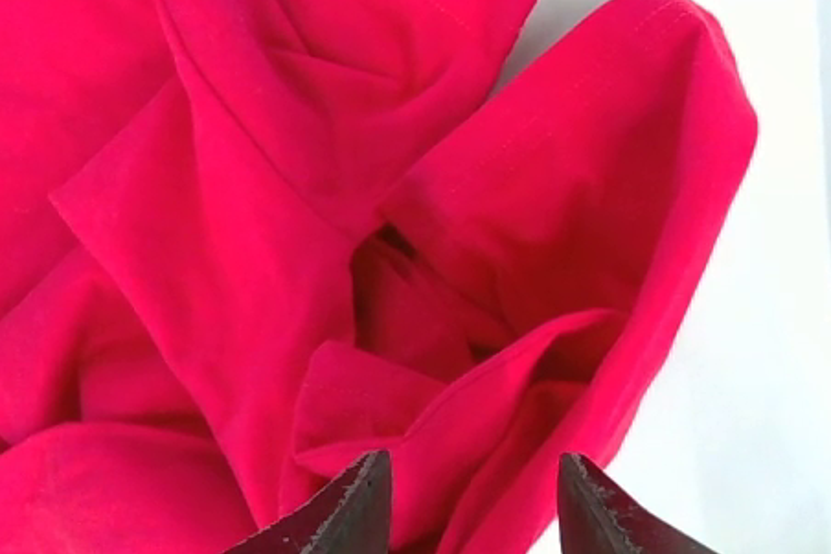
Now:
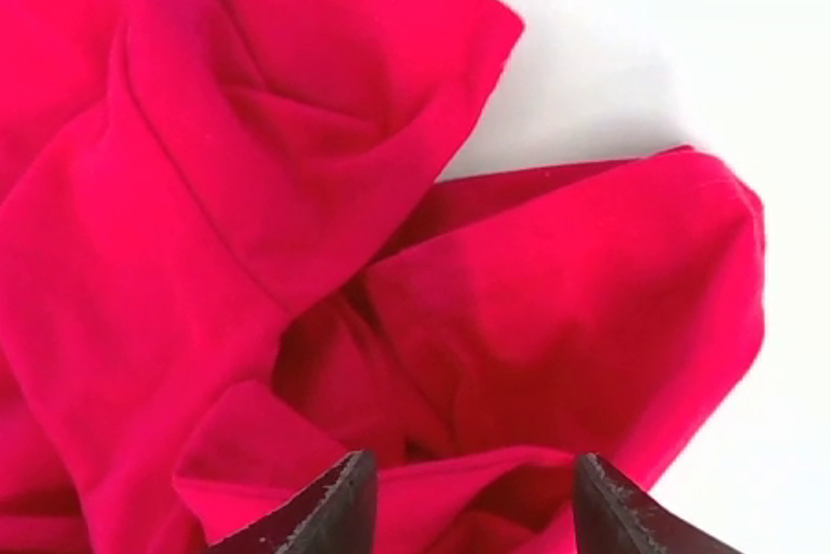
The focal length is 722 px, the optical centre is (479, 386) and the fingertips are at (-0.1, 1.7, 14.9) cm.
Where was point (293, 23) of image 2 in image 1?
out of view
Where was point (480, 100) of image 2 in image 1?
[498, 61]
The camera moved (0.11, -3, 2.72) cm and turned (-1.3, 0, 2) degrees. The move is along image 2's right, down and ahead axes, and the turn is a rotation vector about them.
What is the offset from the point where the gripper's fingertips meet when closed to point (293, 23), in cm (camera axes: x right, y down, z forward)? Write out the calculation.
Match in image 1: out of view, so can't triangulate
Estimated depth ≈ 21.6 cm
Right of the camera = (x - centre x) · depth / focal length = (293 - 479) · 21.6 / 722 = -5.6 cm
Down from the camera = (y - centre y) · depth / focal length = (23 - 386) · 21.6 / 722 = -10.9 cm
From the fingertips = (right, down, depth) - fingertips = (-5.6, -10.9, 21.6) - (-0.1, 1.7, 14.9) = (-5.5, -12.6, 6.7) cm
Would the fingertips close on that exact spot? no
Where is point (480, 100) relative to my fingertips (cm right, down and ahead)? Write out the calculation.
Match in image 1: (498, 61)
Lens distortion: small
Without the rotation = (498, 61) rotated by (1.3, 0, -2) degrees = (486, 41)
Disparity in y = 41 - 100 = -59 px
Pixels from centre = 41 - 386 = -345 px
Depth = (focal length · move down - pixels from centre · move ahead) / disparity = (722 · (-3) - (-345) · 2.72) / (-59) = (-2166 - (-938.4)) / (-59) = -1227.6 / (-59) = 20.8 cm
Right of the camera = (x - centre x) · depth / focal length = (480 - 479) · 20.8 / 722 = 0.0 cm
Down from the camera = (y - centre y) · depth / focal length = (100 - 386) · 20.8 / 722 = -8.2 cm
From the fingertips = (right, down, depth) - fingertips = (0.0, -8.2, 20.8) - (-0.1, 1.7, 14.9) = (0.1, -9.9, 5.9) cm
Would the fingertips close on that exact spot? no
